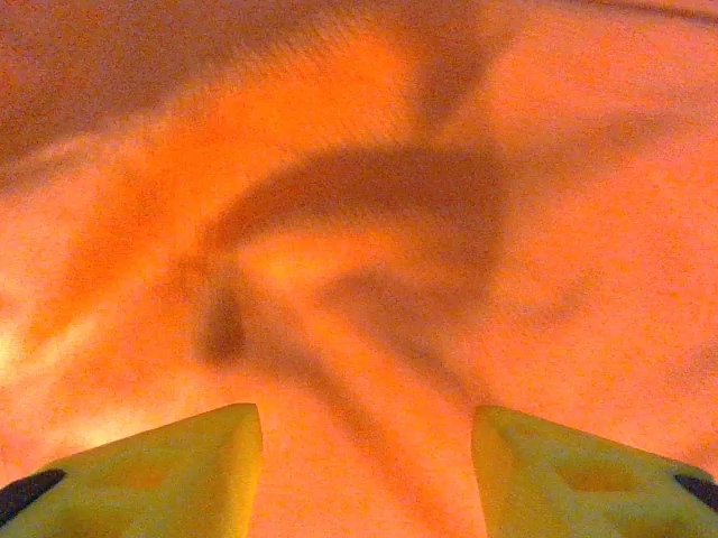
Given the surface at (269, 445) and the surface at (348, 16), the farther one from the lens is the surface at (269, 445).
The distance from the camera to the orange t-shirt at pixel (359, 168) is 4.0 inches.
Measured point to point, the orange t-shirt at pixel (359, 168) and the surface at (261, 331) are 1.9 inches apart.
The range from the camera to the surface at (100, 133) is 3.8 inches.
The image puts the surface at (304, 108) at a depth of 3.8 inches.
